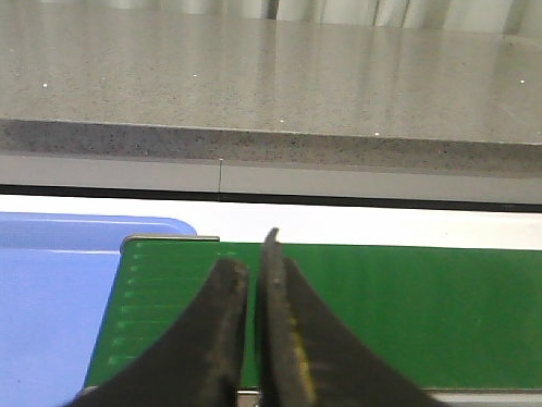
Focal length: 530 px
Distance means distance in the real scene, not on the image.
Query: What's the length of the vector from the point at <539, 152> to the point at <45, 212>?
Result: around 56.2 cm
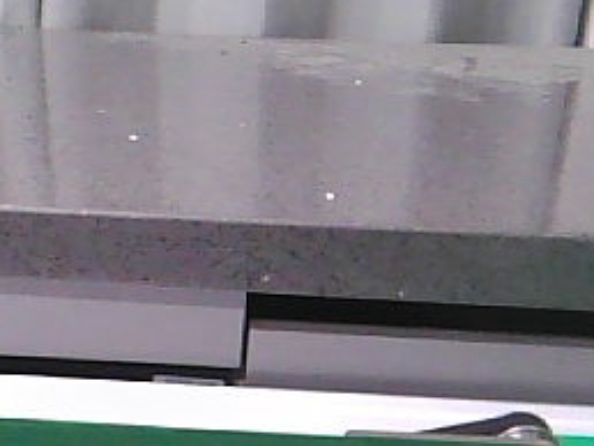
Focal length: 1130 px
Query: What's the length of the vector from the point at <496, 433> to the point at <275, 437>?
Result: around 8.6 cm
